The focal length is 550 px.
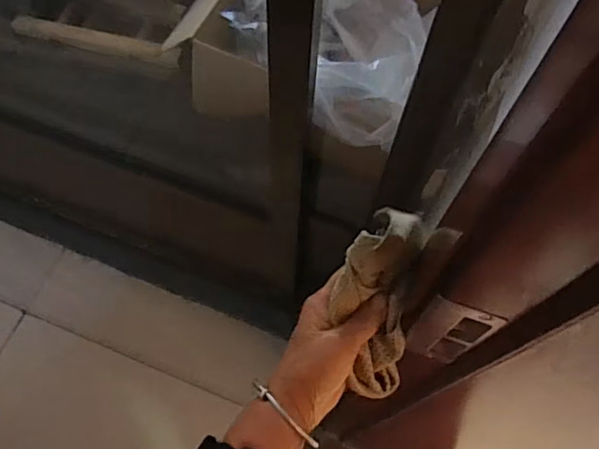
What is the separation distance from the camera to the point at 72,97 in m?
1.270

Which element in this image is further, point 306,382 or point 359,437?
point 359,437

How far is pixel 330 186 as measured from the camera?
3.068 ft

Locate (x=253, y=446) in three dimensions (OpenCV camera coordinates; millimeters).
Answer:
(-32, 152, 377)

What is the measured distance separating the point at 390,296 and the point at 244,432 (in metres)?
0.144

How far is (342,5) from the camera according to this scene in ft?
2.558

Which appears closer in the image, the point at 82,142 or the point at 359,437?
the point at 359,437

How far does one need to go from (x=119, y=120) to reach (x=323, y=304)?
1045 millimetres

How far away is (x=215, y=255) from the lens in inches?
55.98

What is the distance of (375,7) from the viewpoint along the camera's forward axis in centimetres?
79.0

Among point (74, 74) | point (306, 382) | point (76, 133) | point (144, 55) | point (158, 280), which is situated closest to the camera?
point (306, 382)

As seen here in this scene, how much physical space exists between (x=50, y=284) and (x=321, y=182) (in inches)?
33.76

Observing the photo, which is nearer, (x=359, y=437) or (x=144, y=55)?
(x=144, y=55)

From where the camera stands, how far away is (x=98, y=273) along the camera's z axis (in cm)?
142.9

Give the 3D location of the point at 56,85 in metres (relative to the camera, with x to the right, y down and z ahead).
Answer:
(-0.551, -0.317, 1.249)

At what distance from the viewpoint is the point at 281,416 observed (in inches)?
15.17

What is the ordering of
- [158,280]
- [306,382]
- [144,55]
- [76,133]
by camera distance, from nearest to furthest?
[306,382] < [144,55] < [76,133] < [158,280]

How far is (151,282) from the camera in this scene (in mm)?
1528

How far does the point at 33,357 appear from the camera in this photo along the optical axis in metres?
1.377

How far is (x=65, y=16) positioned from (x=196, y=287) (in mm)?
743

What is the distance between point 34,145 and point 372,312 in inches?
49.53

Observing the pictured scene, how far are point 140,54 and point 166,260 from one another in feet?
2.298

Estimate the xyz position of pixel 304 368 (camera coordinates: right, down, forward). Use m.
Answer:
(0.004, 0.104, 0.397)
